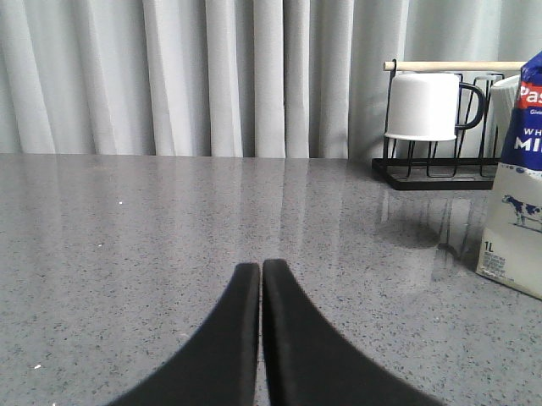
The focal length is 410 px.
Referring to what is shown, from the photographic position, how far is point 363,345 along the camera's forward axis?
0.290 meters

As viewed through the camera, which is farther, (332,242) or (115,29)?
(115,29)

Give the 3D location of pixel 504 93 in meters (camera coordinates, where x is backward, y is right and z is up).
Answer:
(-0.576, 0.320, 0.125)

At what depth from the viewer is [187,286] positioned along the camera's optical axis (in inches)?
14.20

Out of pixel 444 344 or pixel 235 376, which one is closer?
pixel 235 376

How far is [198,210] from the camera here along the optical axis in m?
0.528

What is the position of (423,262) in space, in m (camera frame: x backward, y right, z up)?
(-0.400, 0.145, -0.075)

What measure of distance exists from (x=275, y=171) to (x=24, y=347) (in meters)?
0.460

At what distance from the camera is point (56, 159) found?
757 millimetres

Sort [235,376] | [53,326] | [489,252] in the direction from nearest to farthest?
[235,376] → [53,326] → [489,252]

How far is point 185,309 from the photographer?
32.8 centimetres

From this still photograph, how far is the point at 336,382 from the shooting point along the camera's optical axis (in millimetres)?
63

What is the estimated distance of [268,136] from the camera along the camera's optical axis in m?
0.771

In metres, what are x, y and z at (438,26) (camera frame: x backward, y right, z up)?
(-0.709, 0.283, 0.268)

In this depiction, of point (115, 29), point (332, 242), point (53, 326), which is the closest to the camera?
point (53, 326)

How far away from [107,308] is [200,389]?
0.302 metres

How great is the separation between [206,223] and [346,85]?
0.400 metres

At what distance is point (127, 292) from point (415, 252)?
27.6 centimetres

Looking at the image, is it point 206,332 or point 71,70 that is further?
point 71,70

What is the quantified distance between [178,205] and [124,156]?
0.975ft

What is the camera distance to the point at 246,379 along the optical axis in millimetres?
67

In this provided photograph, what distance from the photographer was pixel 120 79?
761 millimetres

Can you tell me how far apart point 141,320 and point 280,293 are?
0.257 metres
